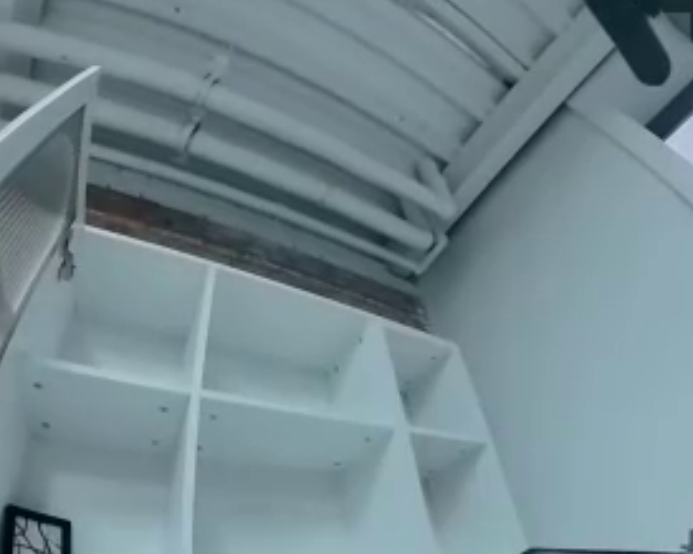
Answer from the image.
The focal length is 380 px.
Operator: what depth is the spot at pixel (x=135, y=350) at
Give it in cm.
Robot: 79.9
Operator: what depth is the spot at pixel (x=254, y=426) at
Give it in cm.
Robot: 63.5
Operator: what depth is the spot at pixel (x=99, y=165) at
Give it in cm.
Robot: 126.8
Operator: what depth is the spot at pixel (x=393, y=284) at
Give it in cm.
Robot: 180.9
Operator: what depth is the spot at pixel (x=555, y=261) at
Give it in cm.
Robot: 126.5
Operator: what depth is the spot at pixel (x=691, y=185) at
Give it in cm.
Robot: 91.9
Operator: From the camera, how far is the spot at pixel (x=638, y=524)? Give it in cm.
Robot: 68.2
